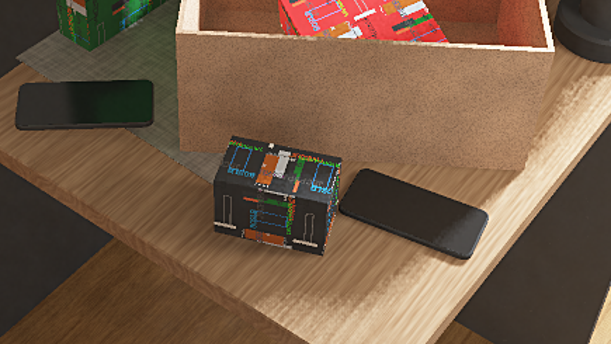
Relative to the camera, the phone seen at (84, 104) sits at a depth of 129 cm.
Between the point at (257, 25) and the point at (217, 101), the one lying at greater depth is the point at (257, 25).
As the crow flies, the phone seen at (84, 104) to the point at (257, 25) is 25 cm.
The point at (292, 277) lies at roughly 115 cm from the camera.
